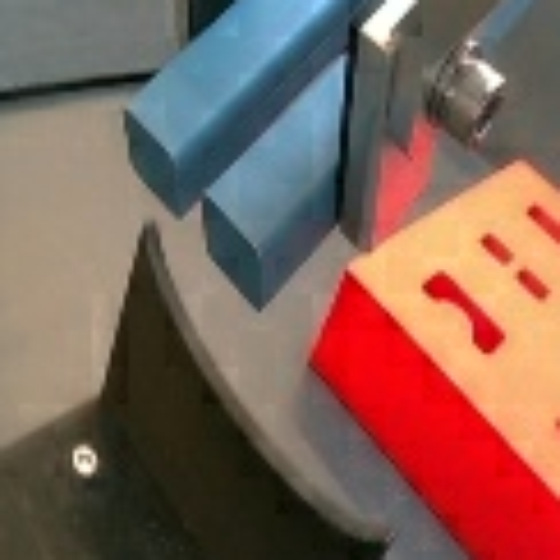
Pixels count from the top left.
* **depth of the surface at (438,484) (cm):** 33.8
* **the surface at (309,543) / the surface at (465,475) distance (cm):** 11.8
* **depth reading for the surface at (231,61) (cm):** 13.1
* **farther from viewpoint the surface at (332,43) vs the surface at (309,543):** surface at (309,543)
* **the surface at (130,305) vs the surface at (75,227) closest:** surface at (130,305)
